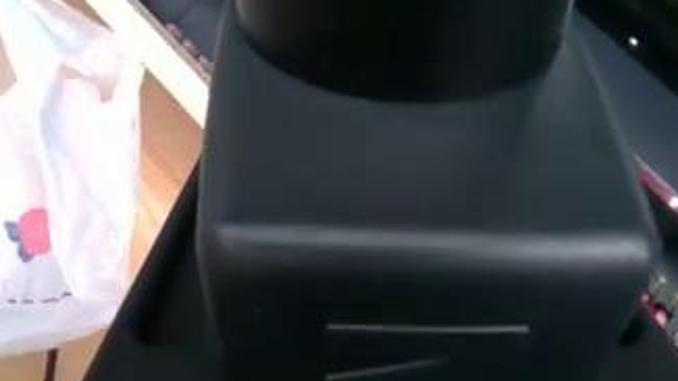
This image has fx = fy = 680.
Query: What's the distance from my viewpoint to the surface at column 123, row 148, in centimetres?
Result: 32.2 centimetres
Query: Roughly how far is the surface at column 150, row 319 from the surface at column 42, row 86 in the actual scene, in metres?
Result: 0.250 metres
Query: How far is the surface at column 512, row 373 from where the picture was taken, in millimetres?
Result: 64 millimetres
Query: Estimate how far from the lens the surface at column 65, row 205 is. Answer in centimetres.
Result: 30.5 centimetres
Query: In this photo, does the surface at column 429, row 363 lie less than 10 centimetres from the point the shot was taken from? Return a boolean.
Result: true
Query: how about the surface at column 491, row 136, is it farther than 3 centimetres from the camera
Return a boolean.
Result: true
